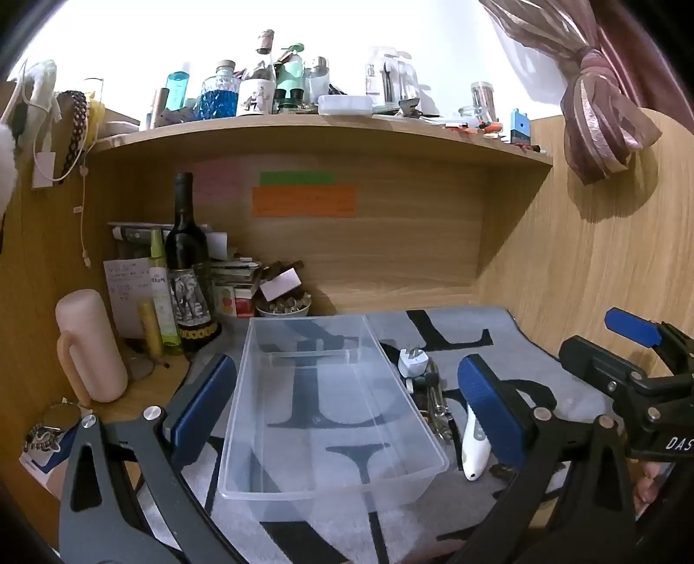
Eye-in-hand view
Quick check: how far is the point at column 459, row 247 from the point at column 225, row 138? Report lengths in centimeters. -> 53.7
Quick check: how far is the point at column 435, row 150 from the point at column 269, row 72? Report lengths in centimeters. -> 29.3
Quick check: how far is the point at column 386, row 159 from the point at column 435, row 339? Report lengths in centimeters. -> 37.1
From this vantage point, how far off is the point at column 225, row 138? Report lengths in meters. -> 0.311
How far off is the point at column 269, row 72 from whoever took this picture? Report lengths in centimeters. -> 28.1
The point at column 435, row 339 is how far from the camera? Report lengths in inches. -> 18.1
